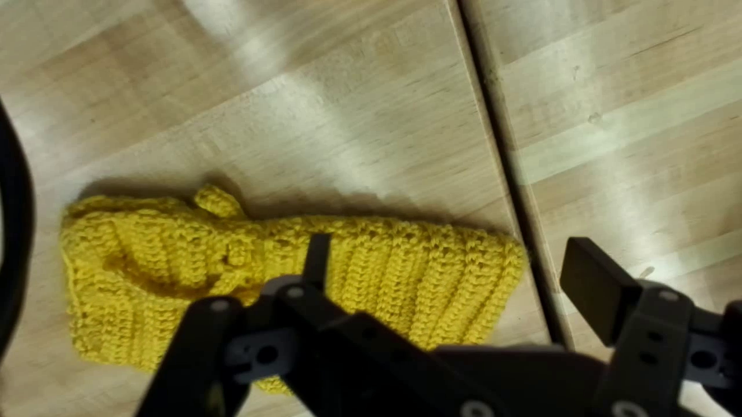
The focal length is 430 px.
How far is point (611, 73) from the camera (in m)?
0.233
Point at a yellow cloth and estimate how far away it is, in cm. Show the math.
Position in the image: (383, 278)
Edge pixels: (66, 287), (522, 250)
Size in pixels = √((522 - 66)² + (287 - 250)²) = 457 px
Actual size ≈ 27.8 cm
Depth = focal length × actual size / size in pixels = 430 × 27.8 / 457 = 26.2 cm
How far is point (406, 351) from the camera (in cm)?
8.7
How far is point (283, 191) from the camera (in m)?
0.251
